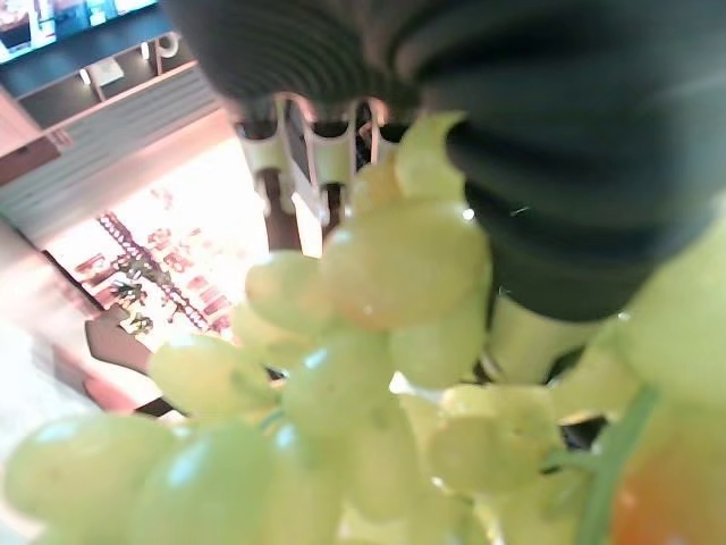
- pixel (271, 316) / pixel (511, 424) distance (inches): 2.5
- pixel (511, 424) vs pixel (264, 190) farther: pixel (264, 190)
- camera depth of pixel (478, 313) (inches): 2.8
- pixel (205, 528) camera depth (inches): 2.5
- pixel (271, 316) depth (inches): 3.1
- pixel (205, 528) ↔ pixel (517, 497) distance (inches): 2.6
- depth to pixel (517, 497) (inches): 3.2
